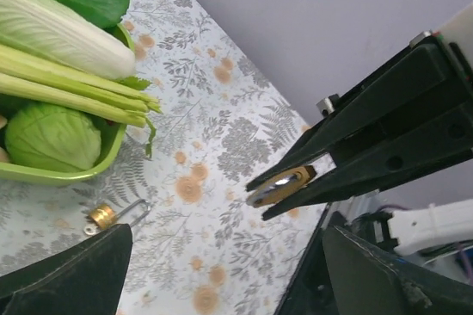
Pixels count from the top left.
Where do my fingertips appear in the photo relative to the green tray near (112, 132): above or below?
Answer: below
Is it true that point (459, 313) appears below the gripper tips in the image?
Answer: yes
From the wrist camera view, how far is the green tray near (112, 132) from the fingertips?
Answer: ~32.0 centimeters
